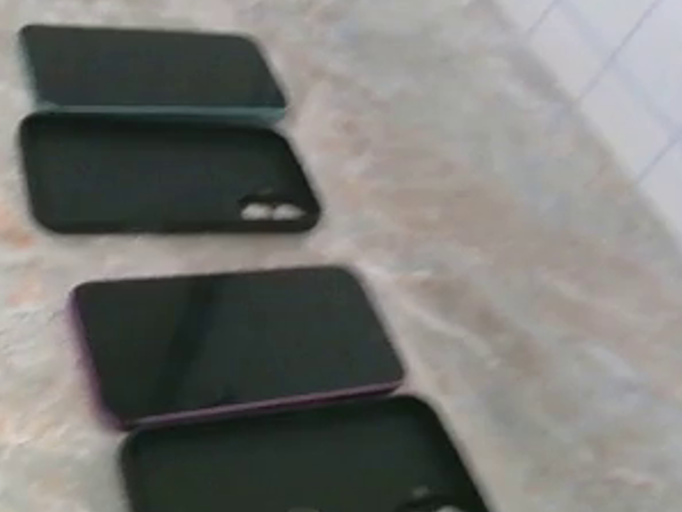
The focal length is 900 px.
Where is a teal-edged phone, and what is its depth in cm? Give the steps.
Pixel: (148, 70)
Edges: (27, 67), (274, 79)
Size in the image = √((274 - 27)² + (79 - 67)²) = 247 px
Real size ≈ 14.3 cm
Depth = focal length · real size / size in the image = 900 · 14.3 / 247 = 52.1 cm
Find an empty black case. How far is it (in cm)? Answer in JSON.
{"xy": [168, 171], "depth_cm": 45.2}
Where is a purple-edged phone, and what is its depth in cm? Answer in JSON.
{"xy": [235, 345], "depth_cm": 38.9}
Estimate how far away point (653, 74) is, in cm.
60.6
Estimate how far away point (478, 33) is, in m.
0.673
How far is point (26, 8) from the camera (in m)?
0.514
